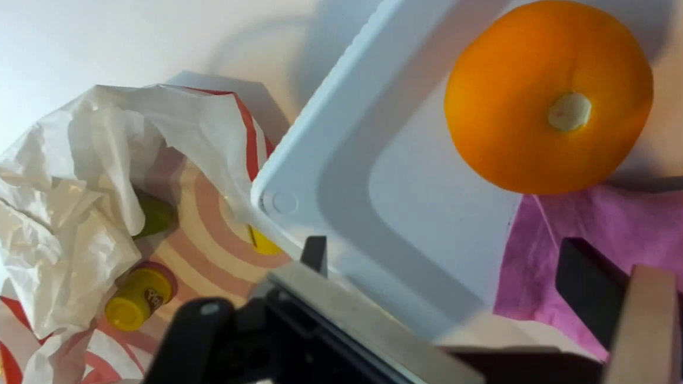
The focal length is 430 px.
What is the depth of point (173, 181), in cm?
40.8
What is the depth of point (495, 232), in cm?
23.0
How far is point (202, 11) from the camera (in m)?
0.341
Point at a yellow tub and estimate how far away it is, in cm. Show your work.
Location: (140, 297)
Endpoints: (124, 280), (153, 313)
Span in the image = sqrt((153 - 124)^2 + (313 - 280)^2) = 44 px
Real span ≈ 4.2 cm
Depth = focal length * real span / span in the image = 430 * 4.2 / 44 = 41.0 cm
